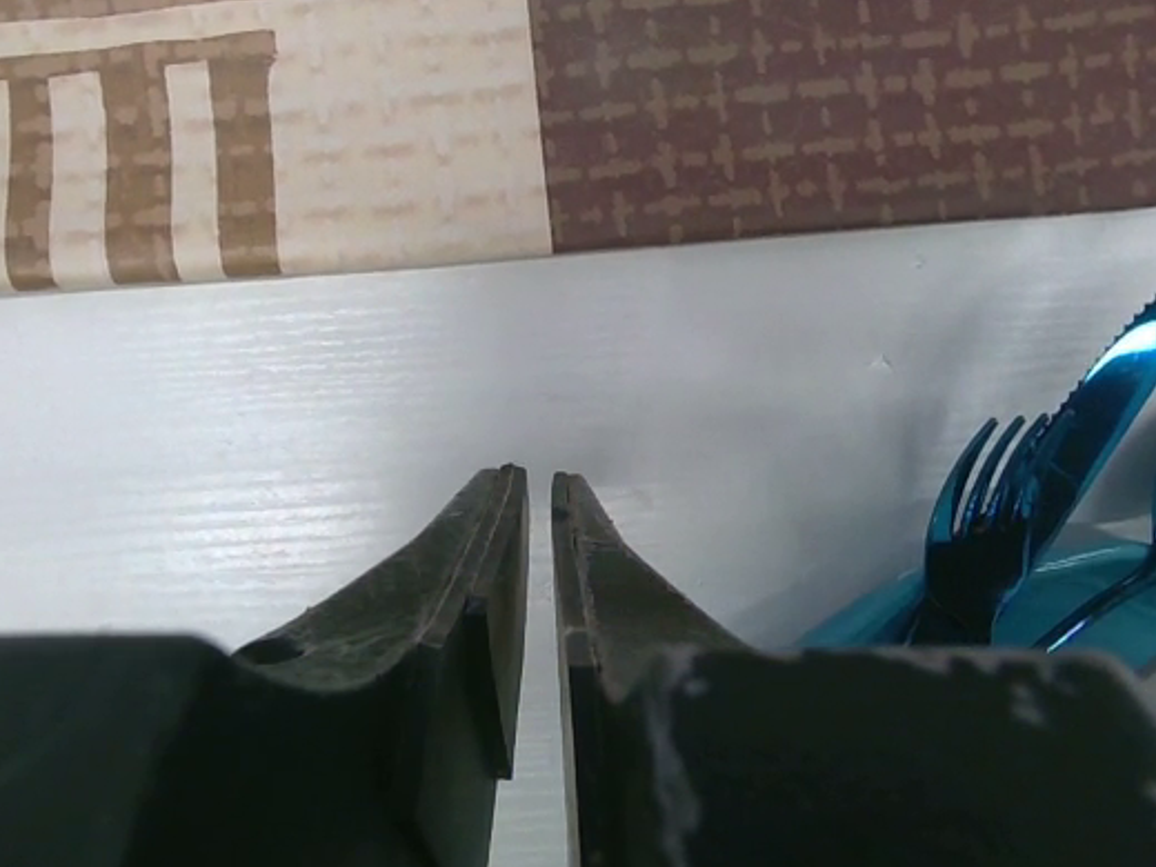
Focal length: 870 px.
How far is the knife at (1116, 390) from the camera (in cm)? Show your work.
Real size ~ 1.5 cm
Opposite edges: (1087, 371), (1141, 407)
Size in the image = sqrt((1141 - 1087)**2 + (407 - 371)**2) = 65 px
Distance from the camera = focal length * real size / size in the image = 870 * 1.5 / 65 = 20.1 cm
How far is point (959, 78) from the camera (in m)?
0.203
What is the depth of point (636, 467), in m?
0.216
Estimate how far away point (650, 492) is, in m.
0.217
